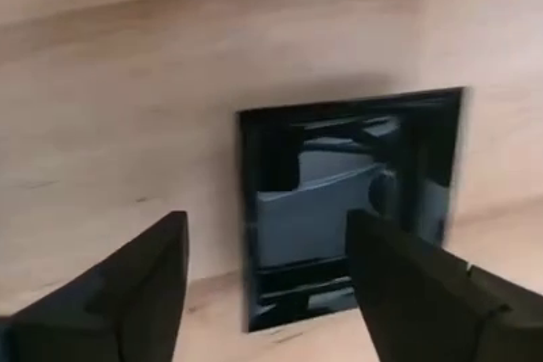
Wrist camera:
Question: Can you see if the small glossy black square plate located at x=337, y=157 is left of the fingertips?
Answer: no

